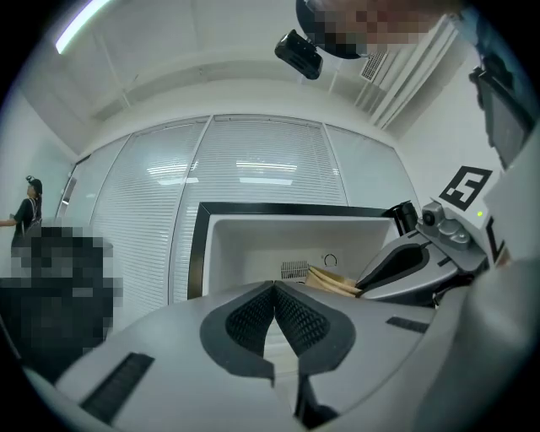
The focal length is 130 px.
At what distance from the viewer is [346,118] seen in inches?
46.34

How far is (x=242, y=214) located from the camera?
18.5 cm

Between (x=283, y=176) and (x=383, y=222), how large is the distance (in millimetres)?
661

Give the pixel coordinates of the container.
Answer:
(333, 281)

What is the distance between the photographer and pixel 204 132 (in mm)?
888

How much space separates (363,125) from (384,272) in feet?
6.305

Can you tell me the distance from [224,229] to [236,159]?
0.775m

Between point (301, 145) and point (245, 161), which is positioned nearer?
point (245, 161)

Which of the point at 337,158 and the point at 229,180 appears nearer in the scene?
the point at 229,180

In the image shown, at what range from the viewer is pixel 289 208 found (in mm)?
196

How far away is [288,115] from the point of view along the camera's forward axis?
3.406ft

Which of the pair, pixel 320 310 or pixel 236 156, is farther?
pixel 236 156

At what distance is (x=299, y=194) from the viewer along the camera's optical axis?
0.775 m

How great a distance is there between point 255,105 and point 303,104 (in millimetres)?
557

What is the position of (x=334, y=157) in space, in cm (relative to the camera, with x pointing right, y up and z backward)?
(50.3, 48.7, -91.3)

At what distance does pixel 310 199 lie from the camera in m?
0.771

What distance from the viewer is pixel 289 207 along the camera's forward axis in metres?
0.197

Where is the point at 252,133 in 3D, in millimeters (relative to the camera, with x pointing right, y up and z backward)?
(-156, 683, -921)
